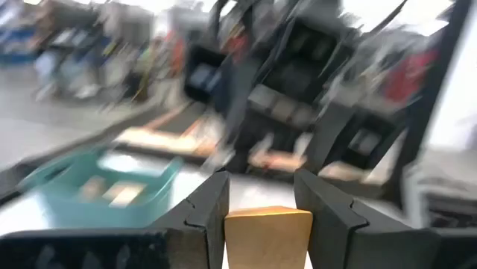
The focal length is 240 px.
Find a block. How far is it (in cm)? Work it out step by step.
Position in the image: (267, 231)
Opposite edges: (225, 237), (308, 237)
Span in the image = 308 - 225 = 83 px
Real span ≈ 2.9 cm
Distance from the camera = focal length * real span / span in the image = 240 * 2.9 / 83 = 8.4 cm
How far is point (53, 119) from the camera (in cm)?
346.2
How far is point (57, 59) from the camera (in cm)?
405.0
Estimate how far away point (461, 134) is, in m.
3.319
